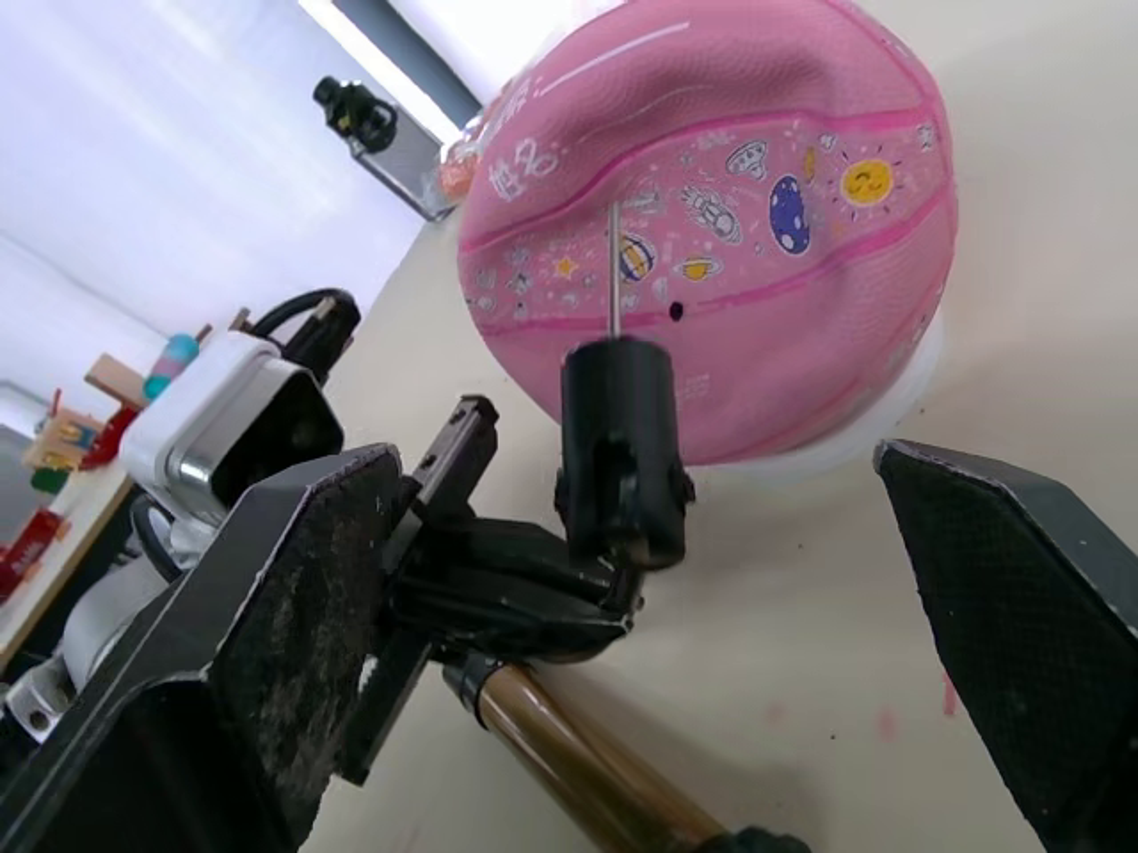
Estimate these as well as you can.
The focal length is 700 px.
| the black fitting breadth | 2 cm |
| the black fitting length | 4 cm |
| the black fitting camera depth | 11 cm |
